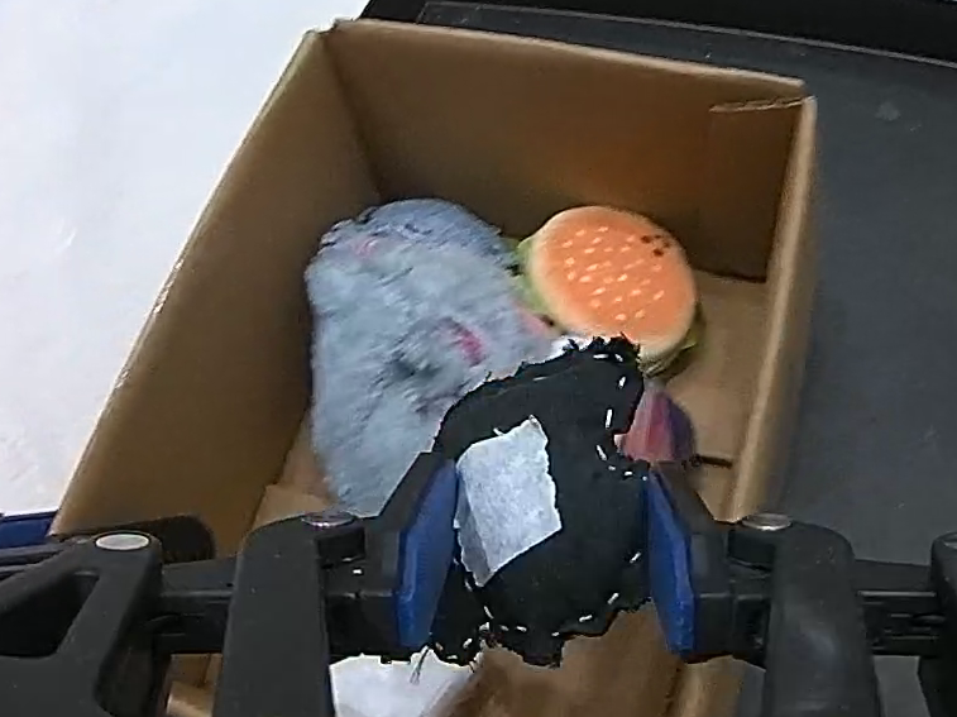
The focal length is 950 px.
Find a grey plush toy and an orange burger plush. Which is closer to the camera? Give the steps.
Grey plush toy: at (397, 316), depth ~ 23.8 cm
Orange burger plush: at (612, 280), depth ~ 27.4 cm
Depths: 23.8 < 27.4
Closer to the camera: grey plush toy
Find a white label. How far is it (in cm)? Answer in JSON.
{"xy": [549, 505], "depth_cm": 13.2}
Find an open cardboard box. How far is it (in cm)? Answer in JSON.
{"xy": [397, 75], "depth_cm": 27.5}
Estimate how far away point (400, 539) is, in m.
0.111
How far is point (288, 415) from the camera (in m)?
0.282
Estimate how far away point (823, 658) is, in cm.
7.4
